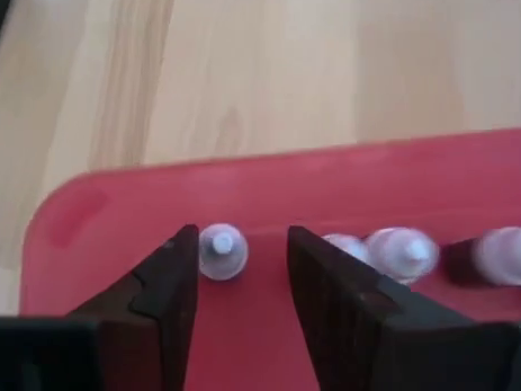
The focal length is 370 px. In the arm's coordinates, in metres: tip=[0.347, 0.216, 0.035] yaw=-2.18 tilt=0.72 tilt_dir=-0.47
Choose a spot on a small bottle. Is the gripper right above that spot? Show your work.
Small bottle: at (222, 254)
Going straight down, the gripper lands at: (248, 257)
Offset right in the picture: about -0.009 m
Offset up in the picture: about 0.000 m
Picture right, in the arm's axes = (cos(yaw), sin(yaw)) = (cos(-2.18), sin(-2.18)) = (-0.572, -0.820)
Picture up, in the arm's axes = (-sin(yaw), cos(yaw)) = (0.820, -0.572)
Move = offset right * picture right + offset up * picture up = -0.009 * (-0.572, -0.820) + 0.000 * (0.820, -0.572) = (0.005, 0.007) m
Target = tip + move = (0.347, 0.216) + (0.005, 0.007) = (0.352, 0.223) m
Length of the move = sqrt(0.005^2 + 0.007^2) = 0.009 m
Lined up (within 0.02 m)? 0.009 < 0.02, so yes
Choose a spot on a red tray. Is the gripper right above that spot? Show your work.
Red tray: at (134, 211)
Going straight down, the gripper lands at: (248, 257)
Offset right in the picture: about -0.048 m
Offset up in the picture: about 0.024 m
Picture right, in the arm's axes = (cos(yaw), sin(yaw)) = (cos(-2.18), sin(-2.18)) = (-0.572, -0.820)
Picture up, in the arm's axes = (-sin(yaw), cos(yaw)) = (0.820, -0.572)
Move = offset right * picture right + offset up * picture up = -0.048 * (-0.572, -0.820) + 0.024 * (0.820, -0.572) = (0.047, 0.026) m
Target = tip + move = (0.347, 0.216) + (0.047, 0.026) = (0.394, 0.242) m
Length of the move = sqrt(0.047^2 + 0.026^2) = 0.054 m
Lined up (within 0.02 m)? 0.054 >= 0.02, so no
